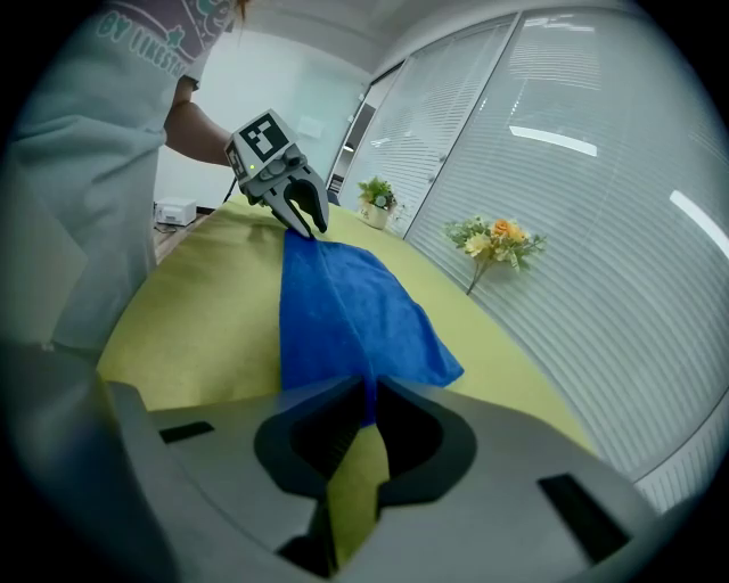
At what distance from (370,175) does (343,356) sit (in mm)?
1205

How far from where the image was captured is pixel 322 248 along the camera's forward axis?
0.902ft

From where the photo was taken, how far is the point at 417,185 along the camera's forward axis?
0.66 m

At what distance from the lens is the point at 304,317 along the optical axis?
13.9 cm

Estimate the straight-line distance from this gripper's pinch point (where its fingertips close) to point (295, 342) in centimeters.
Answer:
5.1

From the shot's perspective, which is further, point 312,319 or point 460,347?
point 460,347

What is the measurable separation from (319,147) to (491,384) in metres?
2.56

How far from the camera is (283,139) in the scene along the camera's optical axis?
0.18 m

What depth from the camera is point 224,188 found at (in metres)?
1.60

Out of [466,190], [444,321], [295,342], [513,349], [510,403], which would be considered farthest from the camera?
[466,190]

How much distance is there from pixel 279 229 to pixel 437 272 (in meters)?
0.44

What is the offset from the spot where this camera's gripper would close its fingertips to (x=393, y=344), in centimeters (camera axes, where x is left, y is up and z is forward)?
(-3.3, 0.1, 5.8)

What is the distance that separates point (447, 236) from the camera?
1.533ft

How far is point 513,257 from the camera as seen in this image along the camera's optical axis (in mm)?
287

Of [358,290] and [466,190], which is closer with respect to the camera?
[358,290]

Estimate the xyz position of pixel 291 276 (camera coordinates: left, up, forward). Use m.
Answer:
(0.083, 0.017, 0.178)

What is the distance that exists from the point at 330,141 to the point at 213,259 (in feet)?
7.95

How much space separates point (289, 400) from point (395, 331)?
0.430ft

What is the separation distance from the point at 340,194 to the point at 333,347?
5.302 ft

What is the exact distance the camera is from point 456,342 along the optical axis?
0.733ft

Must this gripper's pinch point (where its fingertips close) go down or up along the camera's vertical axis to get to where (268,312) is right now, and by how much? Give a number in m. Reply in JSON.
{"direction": "up", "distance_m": 0.035}

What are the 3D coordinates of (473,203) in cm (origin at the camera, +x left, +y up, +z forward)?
(-33.9, 28.4, 46.5)

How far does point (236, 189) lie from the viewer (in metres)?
1.68

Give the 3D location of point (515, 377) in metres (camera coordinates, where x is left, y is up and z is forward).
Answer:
(-0.242, -0.140, 0.211)

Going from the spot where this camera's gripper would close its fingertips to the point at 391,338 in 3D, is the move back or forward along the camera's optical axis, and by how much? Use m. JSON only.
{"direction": "forward", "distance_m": 0.063}

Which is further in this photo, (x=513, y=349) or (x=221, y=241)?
(x=513, y=349)

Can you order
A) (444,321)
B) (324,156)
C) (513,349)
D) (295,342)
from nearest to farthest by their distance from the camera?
1. (295,342)
2. (444,321)
3. (513,349)
4. (324,156)
